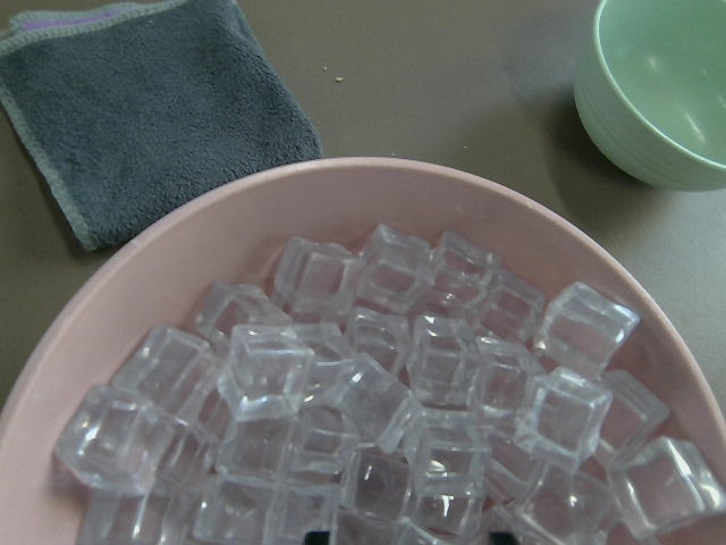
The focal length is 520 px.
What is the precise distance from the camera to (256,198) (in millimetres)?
162

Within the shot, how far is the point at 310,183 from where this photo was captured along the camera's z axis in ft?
0.551

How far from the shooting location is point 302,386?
6.69 inches

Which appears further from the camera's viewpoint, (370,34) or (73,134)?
(370,34)

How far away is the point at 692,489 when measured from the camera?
151 millimetres

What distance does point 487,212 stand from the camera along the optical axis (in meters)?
0.180

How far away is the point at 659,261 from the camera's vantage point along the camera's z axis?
300 mm

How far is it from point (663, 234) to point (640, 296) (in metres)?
0.166

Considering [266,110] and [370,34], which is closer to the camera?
[266,110]

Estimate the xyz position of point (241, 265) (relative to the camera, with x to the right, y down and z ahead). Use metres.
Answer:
(-0.042, -0.002, 0.178)

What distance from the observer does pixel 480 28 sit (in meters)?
0.338

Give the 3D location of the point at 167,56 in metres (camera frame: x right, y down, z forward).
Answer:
(-0.101, -0.110, 0.270)

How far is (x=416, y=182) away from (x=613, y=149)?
0.163 meters

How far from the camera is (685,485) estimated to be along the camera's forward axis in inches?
5.97

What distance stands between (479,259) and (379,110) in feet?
0.461

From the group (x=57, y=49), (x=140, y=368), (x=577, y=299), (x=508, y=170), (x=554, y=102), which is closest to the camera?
(x=140, y=368)

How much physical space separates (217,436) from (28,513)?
5.3cm

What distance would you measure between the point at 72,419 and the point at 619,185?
0.997 ft

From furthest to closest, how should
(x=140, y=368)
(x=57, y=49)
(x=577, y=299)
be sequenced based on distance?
(x=57, y=49), (x=577, y=299), (x=140, y=368)

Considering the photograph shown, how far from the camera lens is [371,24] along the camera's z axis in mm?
320

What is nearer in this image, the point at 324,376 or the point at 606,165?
the point at 324,376

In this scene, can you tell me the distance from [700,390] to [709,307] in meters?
0.164

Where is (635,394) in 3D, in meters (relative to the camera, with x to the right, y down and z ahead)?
(0.089, 0.041, 0.172)
